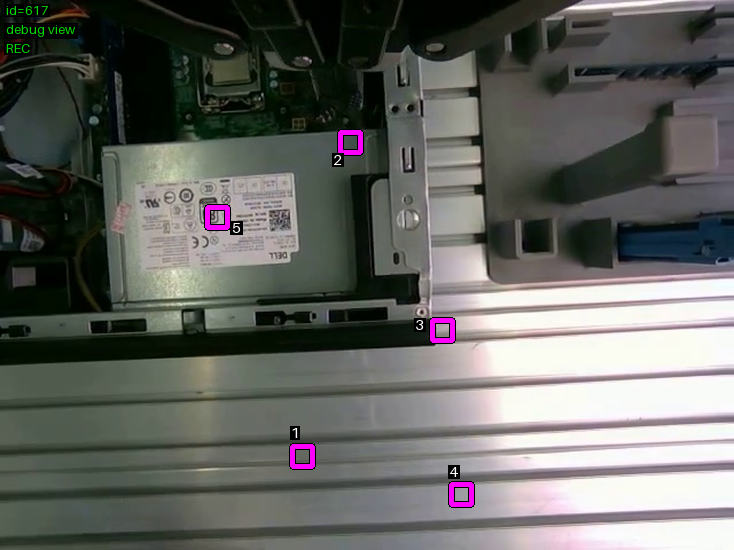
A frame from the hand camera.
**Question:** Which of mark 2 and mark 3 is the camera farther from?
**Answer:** mark 3

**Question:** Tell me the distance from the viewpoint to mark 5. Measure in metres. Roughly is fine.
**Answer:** 0.22 m

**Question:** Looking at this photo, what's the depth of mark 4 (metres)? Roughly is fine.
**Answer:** 0.38 m

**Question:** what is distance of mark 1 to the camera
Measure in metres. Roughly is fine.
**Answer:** 0.38 m

